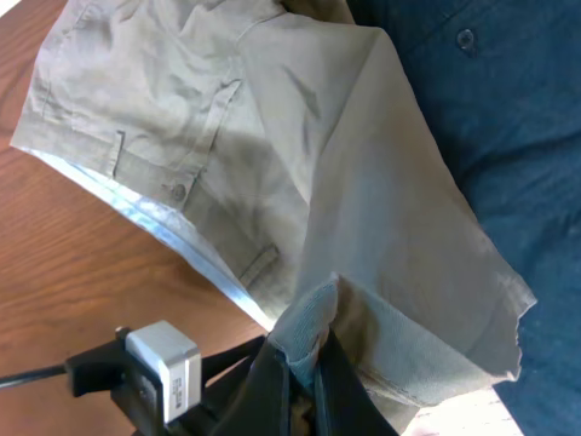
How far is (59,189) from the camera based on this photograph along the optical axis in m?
0.456

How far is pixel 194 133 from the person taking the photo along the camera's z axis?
15.53 inches

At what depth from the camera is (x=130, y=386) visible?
219 mm

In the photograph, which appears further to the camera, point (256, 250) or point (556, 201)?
point (256, 250)

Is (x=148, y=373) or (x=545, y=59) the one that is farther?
(x=545, y=59)

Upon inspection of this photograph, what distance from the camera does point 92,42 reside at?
0.392 meters

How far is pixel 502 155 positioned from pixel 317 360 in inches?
11.95

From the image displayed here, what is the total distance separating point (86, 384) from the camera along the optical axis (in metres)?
0.212

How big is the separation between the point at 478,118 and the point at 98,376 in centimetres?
32.8

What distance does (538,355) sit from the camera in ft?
1.097

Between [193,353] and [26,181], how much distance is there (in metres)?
0.377

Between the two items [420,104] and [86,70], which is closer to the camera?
[420,104]

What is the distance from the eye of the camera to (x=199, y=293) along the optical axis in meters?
0.421

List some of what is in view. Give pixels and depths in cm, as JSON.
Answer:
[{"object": "small button", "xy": [467, 40], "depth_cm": 30.9}]

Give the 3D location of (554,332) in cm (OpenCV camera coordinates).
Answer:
(22.6, 9.8, 32.7)

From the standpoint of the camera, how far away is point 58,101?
1.407 ft

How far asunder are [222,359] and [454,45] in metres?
0.304

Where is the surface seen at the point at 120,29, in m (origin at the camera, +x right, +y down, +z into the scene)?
(-0.164, -0.182, 0.379)
